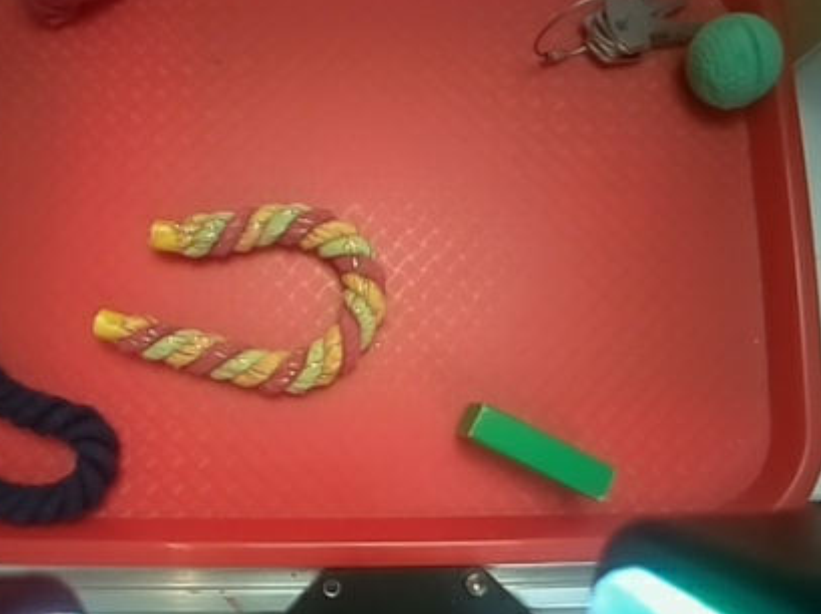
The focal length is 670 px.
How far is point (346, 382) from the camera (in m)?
0.293
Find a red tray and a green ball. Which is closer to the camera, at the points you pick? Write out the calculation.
Red tray: at (591, 235), depth ≈ 30.2 cm
Green ball: at (737, 53), depth ≈ 27.2 cm
Compare the depths: 27.2 < 30.2
Closer: green ball
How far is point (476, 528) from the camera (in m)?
0.283
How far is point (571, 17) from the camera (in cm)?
31.0
